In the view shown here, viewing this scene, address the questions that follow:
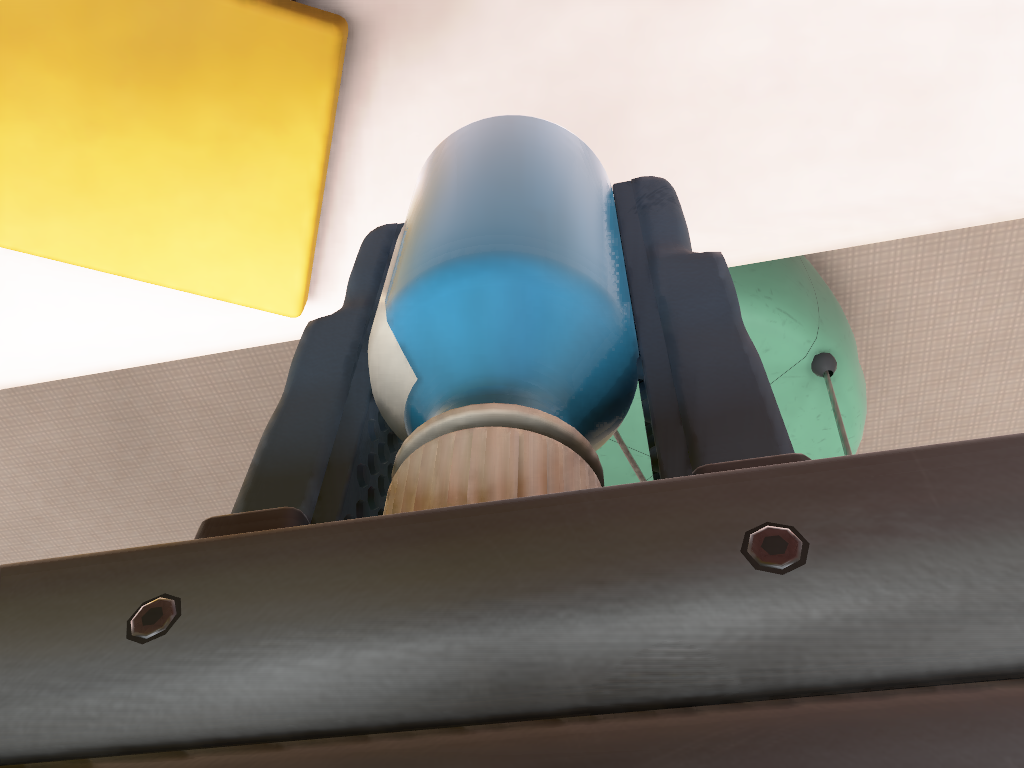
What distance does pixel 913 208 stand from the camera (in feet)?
0.765

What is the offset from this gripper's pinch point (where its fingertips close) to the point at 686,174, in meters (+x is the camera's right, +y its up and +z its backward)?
(0.047, 0.034, -0.075)

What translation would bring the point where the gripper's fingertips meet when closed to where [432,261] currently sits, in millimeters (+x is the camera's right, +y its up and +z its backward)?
(-12, -10, 52)

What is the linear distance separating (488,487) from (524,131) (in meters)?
0.072

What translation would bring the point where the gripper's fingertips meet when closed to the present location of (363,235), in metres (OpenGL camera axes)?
(-0.047, 0.019, -0.090)

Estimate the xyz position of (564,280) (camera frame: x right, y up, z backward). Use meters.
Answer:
(0.006, 0.012, -0.095)

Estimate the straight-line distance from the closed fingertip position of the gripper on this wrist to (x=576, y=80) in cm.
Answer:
8.2

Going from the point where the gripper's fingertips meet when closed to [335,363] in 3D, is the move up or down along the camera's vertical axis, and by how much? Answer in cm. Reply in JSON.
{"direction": "down", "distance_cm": 2.3}

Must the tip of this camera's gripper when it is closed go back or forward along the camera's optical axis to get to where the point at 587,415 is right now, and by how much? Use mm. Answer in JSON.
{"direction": "back", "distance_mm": 54}

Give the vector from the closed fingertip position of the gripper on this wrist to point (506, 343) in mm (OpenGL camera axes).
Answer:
(-3, -21, 59)

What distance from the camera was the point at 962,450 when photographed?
62 millimetres

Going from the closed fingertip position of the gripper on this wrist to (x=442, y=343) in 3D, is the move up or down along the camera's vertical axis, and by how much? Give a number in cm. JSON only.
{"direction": "down", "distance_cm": 2.1}

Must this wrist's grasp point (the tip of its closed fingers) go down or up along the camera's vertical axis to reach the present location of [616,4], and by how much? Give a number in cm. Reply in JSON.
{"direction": "up", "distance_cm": 6.9}

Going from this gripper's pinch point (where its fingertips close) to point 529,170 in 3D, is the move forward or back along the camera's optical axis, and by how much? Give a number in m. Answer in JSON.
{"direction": "back", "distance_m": 0.036}

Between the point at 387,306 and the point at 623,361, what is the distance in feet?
0.100

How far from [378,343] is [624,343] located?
31 millimetres

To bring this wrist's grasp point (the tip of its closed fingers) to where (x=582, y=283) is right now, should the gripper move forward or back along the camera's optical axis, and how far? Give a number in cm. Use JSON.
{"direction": "back", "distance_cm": 5.4}

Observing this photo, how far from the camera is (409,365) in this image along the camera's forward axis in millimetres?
96

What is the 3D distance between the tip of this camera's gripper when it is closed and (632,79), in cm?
8.6

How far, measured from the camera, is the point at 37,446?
1337mm
